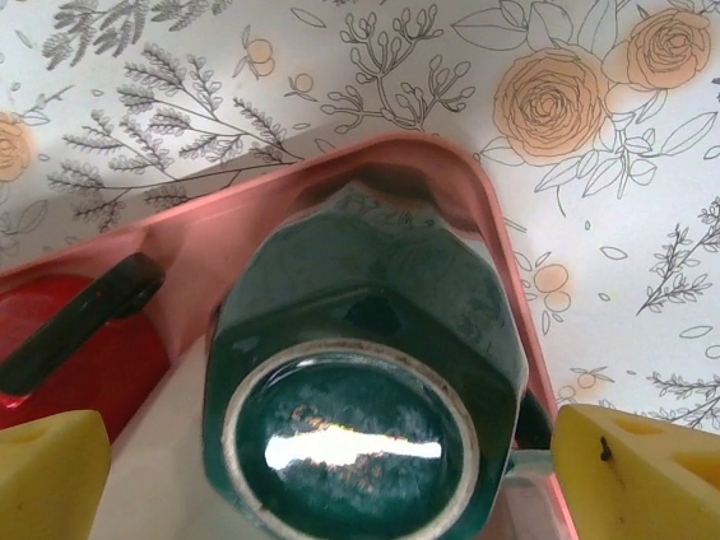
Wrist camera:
- what's the forward distance to the pink tray at pixel (x=203, y=241) from the fingertips along the tool axis
A: 4.5 in
B: 8.7 in
C: 32.4 in
D: 16.8 in
- A
- Would you say the red mug at pixel (x=56, y=344) is less than 2 in from the gripper's fingertips?
A: Yes
B: No
- B
- Where's the pink tray at pixel (x=203, y=241) relative to the claw, left or right?
A: right
B: left
- B
